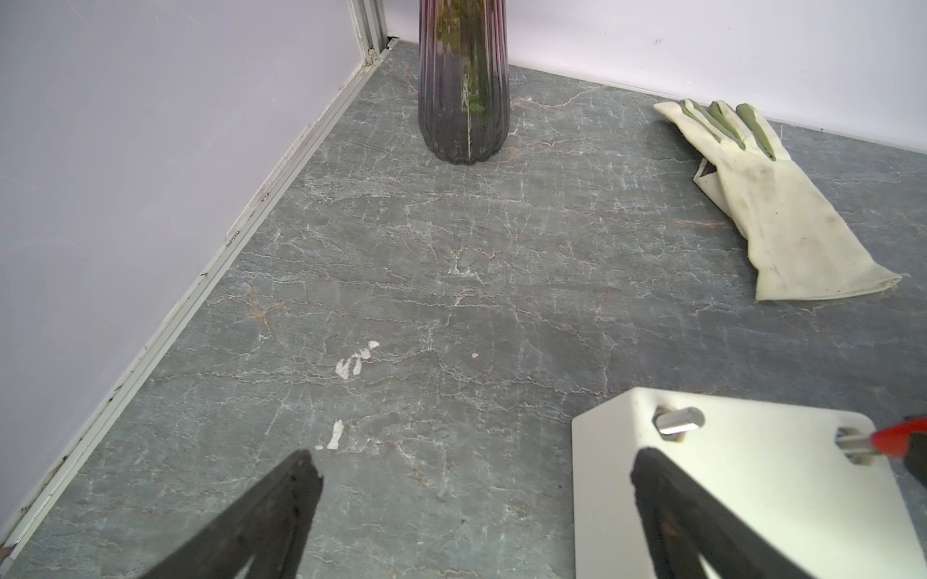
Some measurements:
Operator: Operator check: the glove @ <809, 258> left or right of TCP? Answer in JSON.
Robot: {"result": "right"}
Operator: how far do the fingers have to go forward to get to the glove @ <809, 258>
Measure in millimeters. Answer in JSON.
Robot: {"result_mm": 223}
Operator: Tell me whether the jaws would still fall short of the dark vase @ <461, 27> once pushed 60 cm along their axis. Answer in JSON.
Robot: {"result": false}
